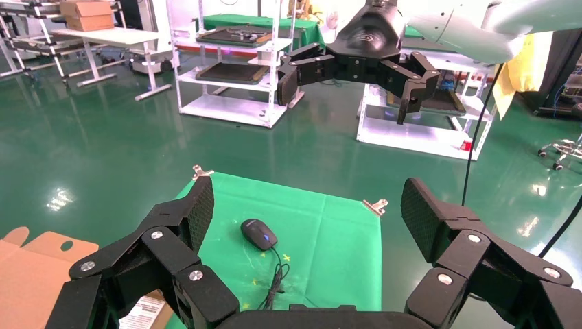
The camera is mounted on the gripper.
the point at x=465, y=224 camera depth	11.6 cm.
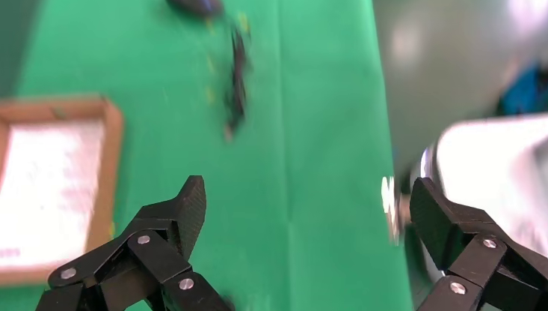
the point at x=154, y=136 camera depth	52.7 cm.
